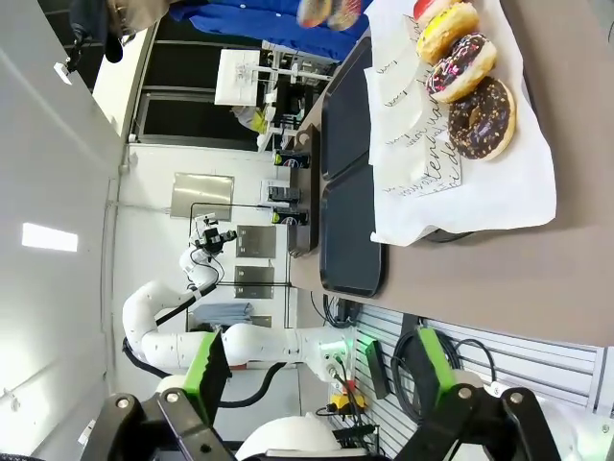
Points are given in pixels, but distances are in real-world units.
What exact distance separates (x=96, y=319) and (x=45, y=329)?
79.0cm

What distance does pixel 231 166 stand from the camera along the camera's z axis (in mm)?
3508

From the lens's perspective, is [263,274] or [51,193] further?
[263,274]

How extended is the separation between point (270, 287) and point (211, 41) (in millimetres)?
2865

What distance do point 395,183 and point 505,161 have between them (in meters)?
0.168

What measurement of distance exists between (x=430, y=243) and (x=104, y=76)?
12.447ft

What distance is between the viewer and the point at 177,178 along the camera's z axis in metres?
3.356

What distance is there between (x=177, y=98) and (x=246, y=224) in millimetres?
1608

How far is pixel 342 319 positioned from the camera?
1.085 m

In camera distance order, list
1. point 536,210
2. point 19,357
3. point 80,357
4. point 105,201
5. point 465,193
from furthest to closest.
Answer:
point 105,201 > point 80,357 > point 19,357 > point 465,193 > point 536,210

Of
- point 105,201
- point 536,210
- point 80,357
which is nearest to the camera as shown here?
point 536,210

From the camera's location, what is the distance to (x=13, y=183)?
5.006 ft

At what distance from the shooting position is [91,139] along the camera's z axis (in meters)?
2.447

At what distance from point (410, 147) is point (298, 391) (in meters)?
3.248

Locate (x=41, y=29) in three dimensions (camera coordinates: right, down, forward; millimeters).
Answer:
(-1710, -1336, 1449)

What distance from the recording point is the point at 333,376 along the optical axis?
1.051 m

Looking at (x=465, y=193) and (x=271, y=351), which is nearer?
(x=465, y=193)

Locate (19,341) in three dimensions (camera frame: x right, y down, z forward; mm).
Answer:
(-1767, 638, 1532)

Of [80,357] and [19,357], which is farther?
[80,357]

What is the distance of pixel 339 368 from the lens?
1046 mm

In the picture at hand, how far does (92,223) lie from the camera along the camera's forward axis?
2.593 metres

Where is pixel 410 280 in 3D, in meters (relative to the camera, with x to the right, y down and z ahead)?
(0.152, 0.065, 0.499)

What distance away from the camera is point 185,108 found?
3441 mm
